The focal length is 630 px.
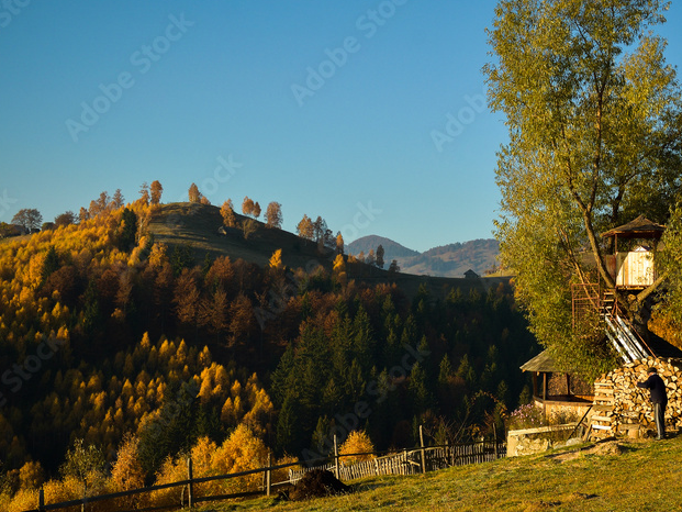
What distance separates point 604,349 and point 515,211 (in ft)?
20.1

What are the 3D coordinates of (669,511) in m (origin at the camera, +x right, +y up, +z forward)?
(4.96, -3.87, 9.03)

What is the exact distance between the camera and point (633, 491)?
36.0ft

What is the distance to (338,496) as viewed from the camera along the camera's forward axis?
16476 mm

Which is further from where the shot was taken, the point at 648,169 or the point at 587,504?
the point at 648,169

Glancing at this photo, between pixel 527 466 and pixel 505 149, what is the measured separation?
35.9 ft

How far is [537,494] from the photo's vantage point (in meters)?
12.2

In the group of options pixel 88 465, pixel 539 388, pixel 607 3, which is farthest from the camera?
pixel 88 465

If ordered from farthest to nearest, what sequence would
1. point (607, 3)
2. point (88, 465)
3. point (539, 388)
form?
1. point (88, 465)
2. point (539, 388)
3. point (607, 3)

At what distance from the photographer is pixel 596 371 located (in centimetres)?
2247

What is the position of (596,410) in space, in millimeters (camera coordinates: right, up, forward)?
(8505, -5132, 20147)

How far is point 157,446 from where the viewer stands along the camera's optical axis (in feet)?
261

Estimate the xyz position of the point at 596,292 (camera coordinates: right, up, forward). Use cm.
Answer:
(921, -132, 2186)

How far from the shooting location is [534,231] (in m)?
21.4

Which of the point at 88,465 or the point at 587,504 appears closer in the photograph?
the point at 587,504

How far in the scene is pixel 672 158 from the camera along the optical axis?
883 inches

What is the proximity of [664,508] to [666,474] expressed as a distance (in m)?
3.17

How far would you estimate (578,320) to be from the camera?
72.5ft

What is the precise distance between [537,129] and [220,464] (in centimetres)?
5804

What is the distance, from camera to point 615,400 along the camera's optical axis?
63.5 ft

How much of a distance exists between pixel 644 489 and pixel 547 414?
21.9 meters

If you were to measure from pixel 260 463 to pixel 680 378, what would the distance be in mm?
56533

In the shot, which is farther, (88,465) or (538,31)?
(88,465)
